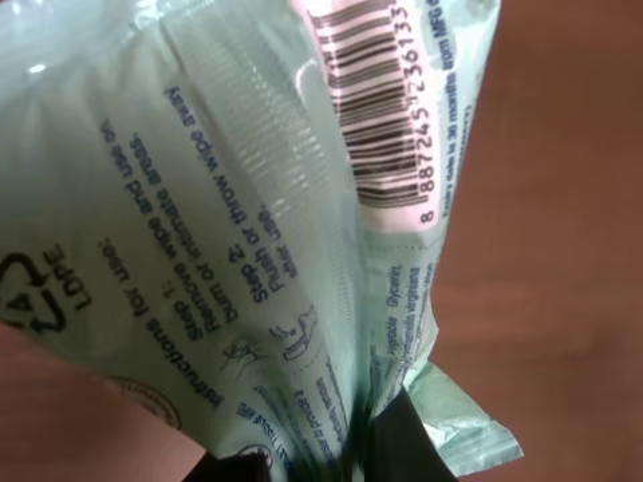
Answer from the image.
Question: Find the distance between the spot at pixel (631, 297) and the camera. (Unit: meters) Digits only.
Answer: 0.532

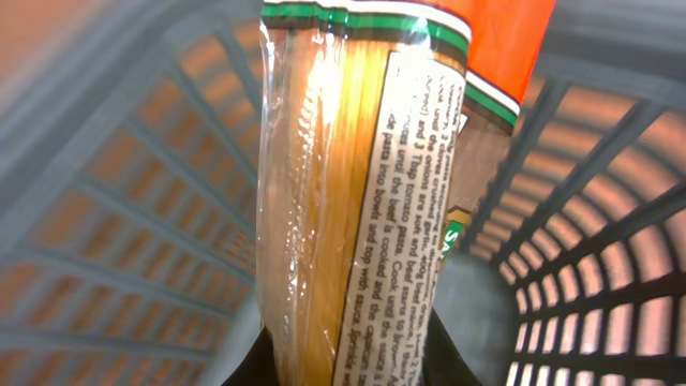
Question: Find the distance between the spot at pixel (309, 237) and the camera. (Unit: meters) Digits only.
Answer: 0.060

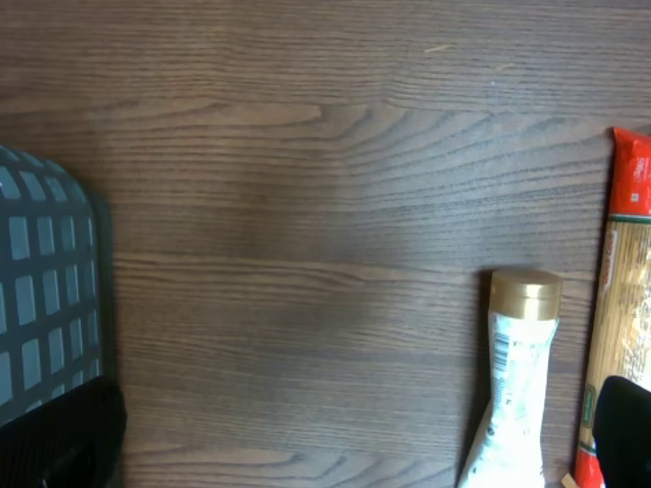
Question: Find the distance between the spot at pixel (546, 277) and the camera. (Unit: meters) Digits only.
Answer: 0.320

